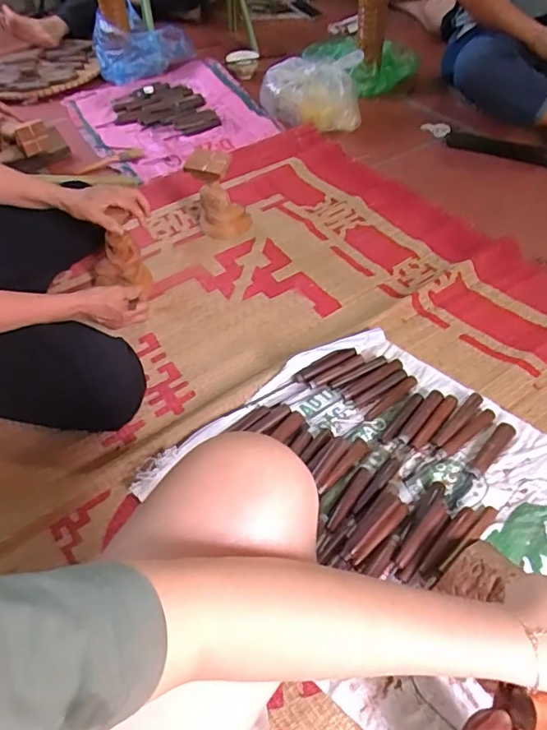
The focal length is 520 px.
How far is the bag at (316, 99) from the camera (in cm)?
144.8
